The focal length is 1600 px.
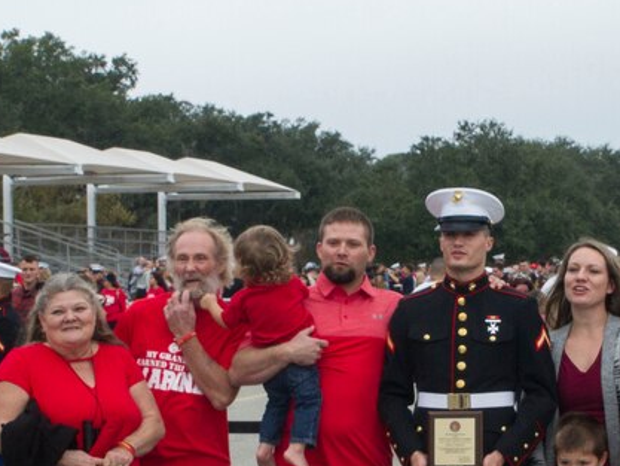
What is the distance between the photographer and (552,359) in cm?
610

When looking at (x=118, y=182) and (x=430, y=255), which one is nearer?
(x=118, y=182)

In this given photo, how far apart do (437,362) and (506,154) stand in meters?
63.9

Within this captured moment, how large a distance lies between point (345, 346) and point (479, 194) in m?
0.80

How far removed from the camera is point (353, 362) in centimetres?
624

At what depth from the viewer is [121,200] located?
73228 mm

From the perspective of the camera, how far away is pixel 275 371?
6097mm

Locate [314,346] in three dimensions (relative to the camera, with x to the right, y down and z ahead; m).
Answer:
(0.02, 0.43, 6.11)

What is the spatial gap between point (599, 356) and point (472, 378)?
1.72 feet

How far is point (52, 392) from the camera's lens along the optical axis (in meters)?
5.92

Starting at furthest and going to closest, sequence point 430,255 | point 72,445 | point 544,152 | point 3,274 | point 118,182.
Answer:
point 544,152 > point 430,255 > point 118,182 > point 3,274 > point 72,445

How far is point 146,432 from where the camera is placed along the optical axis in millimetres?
5960

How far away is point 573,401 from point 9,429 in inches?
83.5

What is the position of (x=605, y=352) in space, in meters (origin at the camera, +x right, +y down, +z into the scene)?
(1.14, 0.46, 6.07)

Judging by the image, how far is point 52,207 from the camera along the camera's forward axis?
61853mm

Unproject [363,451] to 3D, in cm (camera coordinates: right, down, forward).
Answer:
(21, 85, 620)

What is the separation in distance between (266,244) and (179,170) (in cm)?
3795

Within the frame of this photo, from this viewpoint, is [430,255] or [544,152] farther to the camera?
[544,152]

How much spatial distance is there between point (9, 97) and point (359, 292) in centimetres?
7260

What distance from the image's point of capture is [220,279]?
251 inches

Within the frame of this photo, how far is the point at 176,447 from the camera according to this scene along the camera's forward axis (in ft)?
20.6

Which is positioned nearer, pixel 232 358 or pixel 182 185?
pixel 232 358

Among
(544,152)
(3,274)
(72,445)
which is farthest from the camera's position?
(544,152)
